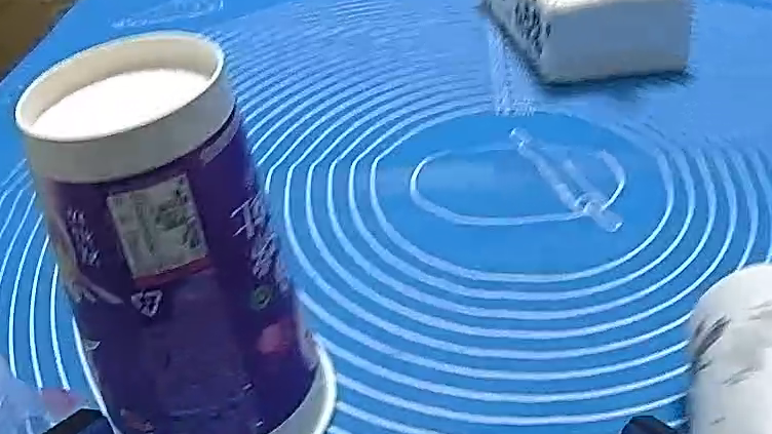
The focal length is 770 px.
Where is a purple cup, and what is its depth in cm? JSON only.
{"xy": [213, 373], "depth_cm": 20.3}
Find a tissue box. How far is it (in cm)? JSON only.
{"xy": [577, 27], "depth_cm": 38.5}
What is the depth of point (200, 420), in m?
0.21
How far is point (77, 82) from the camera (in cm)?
18.4
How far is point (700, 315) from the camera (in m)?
0.22
